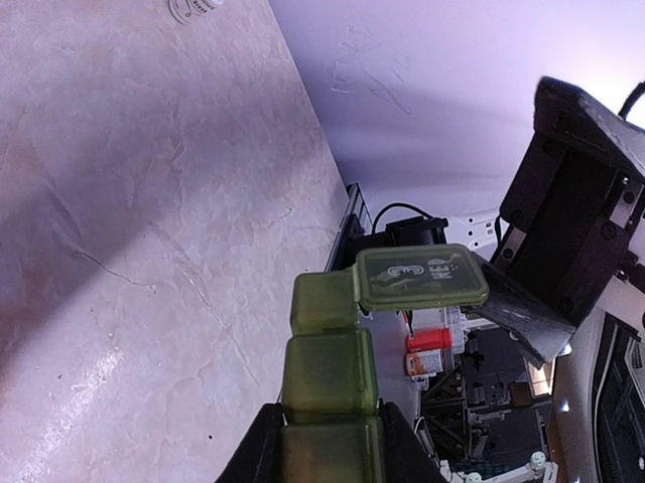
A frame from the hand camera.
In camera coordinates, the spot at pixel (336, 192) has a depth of 58.2 centimeters.
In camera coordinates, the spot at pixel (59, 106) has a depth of 14.9 centimeters.
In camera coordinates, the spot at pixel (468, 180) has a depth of 66.6 centimeters.
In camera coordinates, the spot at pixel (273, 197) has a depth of 37.1 centimeters.
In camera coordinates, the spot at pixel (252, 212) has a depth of 32.6 centimeters.
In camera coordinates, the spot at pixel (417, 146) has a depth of 65.3 centimeters.
